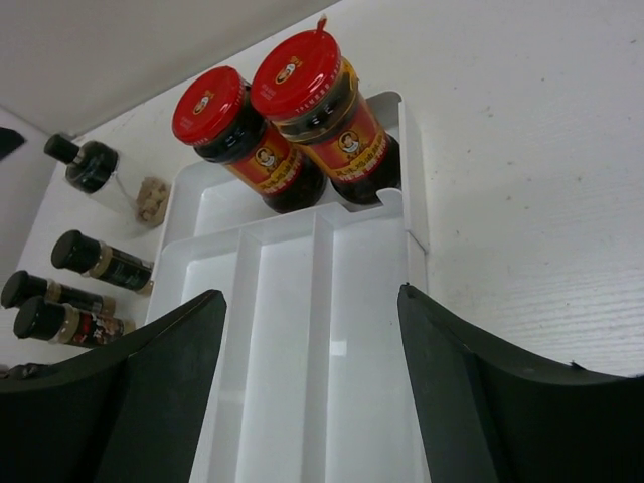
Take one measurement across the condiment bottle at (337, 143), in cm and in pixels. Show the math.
Actual size ≈ 13.8 cm
Edge pixels: (280, 45), (372, 204)
Size in pixels = sqrt((372 - 280)^2 + (204 - 45)^2) = 184 px
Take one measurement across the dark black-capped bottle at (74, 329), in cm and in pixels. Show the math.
Actual size ≈ 3.5 cm
Edge pixels: (72, 344), (77, 308)
Size in pixels = sqrt((77 - 72)^2 + (344 - 308)^2) = 36 px
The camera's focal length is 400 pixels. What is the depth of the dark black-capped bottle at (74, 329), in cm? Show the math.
Depth = focal length * actual size / size in pixels = 400 * 3.5 / 36 = 38.9 cm
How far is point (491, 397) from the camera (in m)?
0.069
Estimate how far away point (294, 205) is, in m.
0.364
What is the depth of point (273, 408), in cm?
31.5
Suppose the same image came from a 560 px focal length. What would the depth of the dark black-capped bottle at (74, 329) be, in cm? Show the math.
Depth = focal length * actual size / size in pixels = 560 * 3.5 / 36 = 54.4 cm
